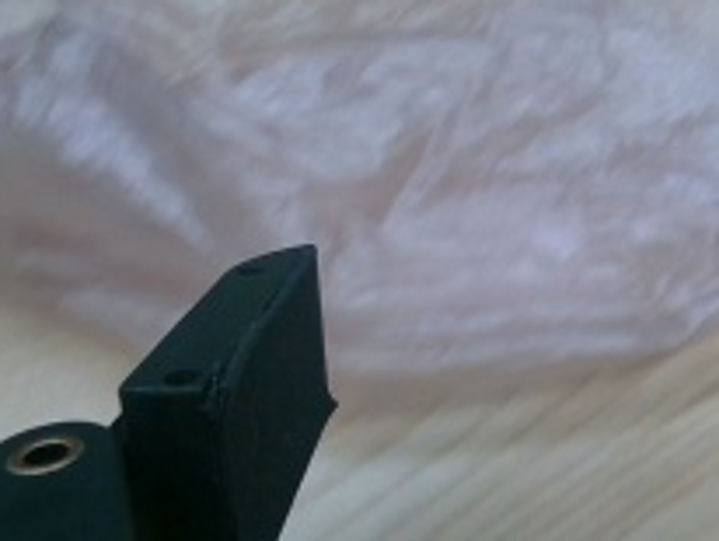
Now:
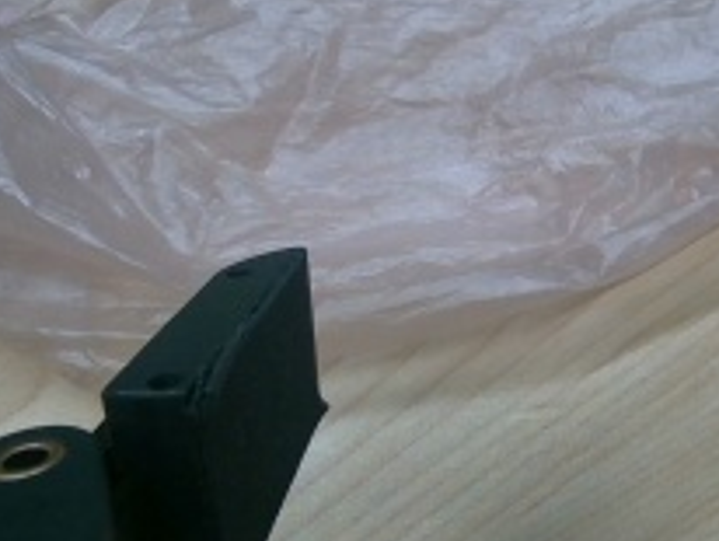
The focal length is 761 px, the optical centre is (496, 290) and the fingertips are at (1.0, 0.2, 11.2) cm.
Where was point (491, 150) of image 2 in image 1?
[581, 222]
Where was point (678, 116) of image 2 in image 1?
out of view
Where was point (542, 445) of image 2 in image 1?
[628, 481]
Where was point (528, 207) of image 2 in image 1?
[614, 274]
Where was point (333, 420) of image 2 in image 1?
[443, 452]
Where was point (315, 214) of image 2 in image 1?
[428, 269]
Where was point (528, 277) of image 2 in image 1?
[616, 334]
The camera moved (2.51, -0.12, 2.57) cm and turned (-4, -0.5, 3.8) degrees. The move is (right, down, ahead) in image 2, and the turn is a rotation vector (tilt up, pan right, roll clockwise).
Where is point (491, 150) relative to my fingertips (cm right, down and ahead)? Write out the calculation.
Match in image 1: (581, 222)
Lens distortion: small
Corrected for the turn = (581, 222) rotated by (4, 0.5, -3.8) degrees = (582, 162)
Shift in x = 582 - 491 = 91 px
Pixels from centre = 582 - 496 = 86 px
Depth = (focal length * move right - pixels from centre * move ahead) / shift = (761 * 2.51 - 86 * 2.57) / 91 = (1910.11 - 221.02) / 91 = 1689.09 / 91 = 18.6 cm
Right of the camera = (x - centre x) * depth / focal length = (491 - 496) * 18.6 / 761 = -0.1 cm
Down from the camera = (y - centre y) * depth / focal length = (150 - 290) * 18.6 / 761 = -3.4 cm
Offset = (right, down, depth) - fingertips = (-0.1, -3.4, 18.6) - (1.0, 0.2, 11.2) = (-1.1, -3.6, 7.4) cm
Between the fingers? no
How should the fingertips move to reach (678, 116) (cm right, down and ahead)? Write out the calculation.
Match in image 1: out of view, so can't triangulate
Depth by eye: about 19.0 cm
Right of the camera = (x - centre x) * depth / focal length = (678 - 496) * 19.0 / 761 = 4.5 cm
Down from the camera = (y - centre y) * depth / focal length = (116 - 290) * 19.0 / 761 = -4.3 cm
Offset = (right, down, depth) - fingertips = (4.5, -4.3, 19.0) - (1.0, 0.2, 11.2) = (3.5, -4.5, 7.8) cm
Between the fingers? no
